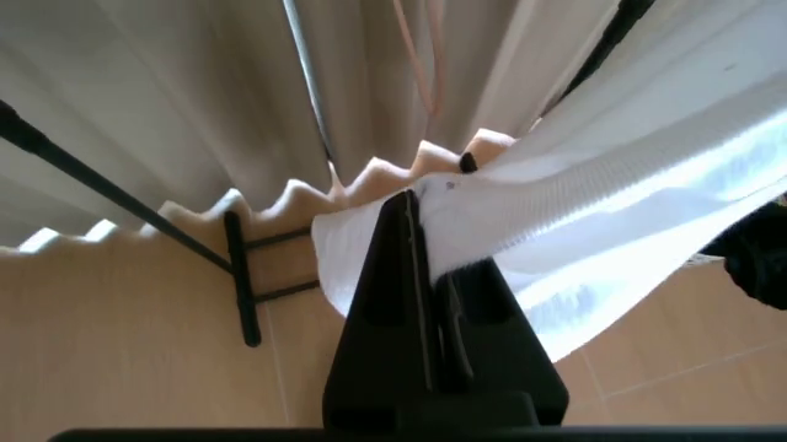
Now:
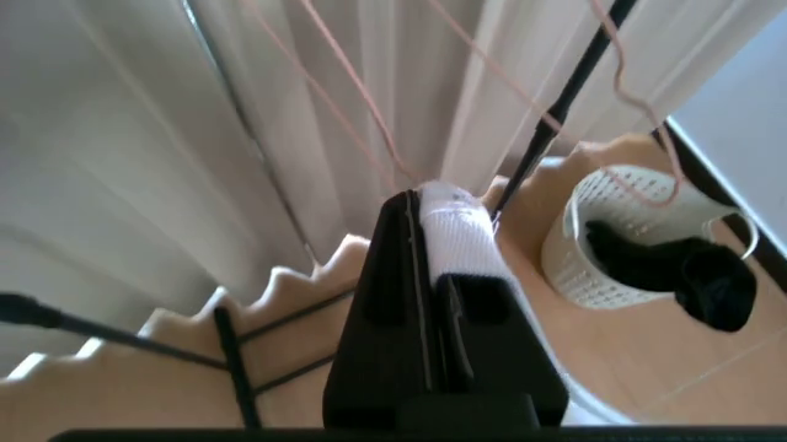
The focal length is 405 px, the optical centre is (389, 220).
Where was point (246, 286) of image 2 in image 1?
[260, 193]
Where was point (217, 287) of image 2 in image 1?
[230, 189]
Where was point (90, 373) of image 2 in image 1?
[98, 260]
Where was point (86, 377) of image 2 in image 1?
[94, 263]
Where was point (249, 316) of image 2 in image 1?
[259, 223]
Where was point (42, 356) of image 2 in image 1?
[54, 233]
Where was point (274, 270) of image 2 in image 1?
[291, 182]
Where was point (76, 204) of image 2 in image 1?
[79, 39]
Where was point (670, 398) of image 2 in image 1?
[689, 374]
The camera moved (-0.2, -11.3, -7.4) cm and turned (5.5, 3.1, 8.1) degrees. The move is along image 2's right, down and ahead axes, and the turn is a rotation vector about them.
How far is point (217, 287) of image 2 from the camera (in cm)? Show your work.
In image 1: (230, 189)
Lens distortion: small
Without the rotation = (230, 189) rotated by (-5.5, -3.1, -8.1) degrees = (204, 252)
Disparity in y = 252 - 287 = -35 px
Pixels from centre = 252 - 220 = 32 px
Depth = (focal length * move down - pixels from centre * move ahead) / disparity = (405 * (-11.3) - 32 * (-7.4)) / (-35) = (-4576.5 - (-236.8)) / (-35) = -4339.7 / (-35) = 124.0 cm
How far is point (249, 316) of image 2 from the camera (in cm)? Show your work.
In image 1: (259, 223)
Lens distortion: small
Without the rotation = (259, 223) rotated by (-5.5, -3.1, -8.1) degrees = (238, 283)
Disparity in y = 283 - 316 = -33 px
Pixels from centre = 283 - 220 = 63 px
Depth = (focal length * move down - pixels from centre * move ahead) / disparity = (405 * (-11.3) - 63 * (-7.4)) / (-33) = (-4576.5 - (-466.2)) / (-33) = -4110.3 / (-33) = 124.6 cm
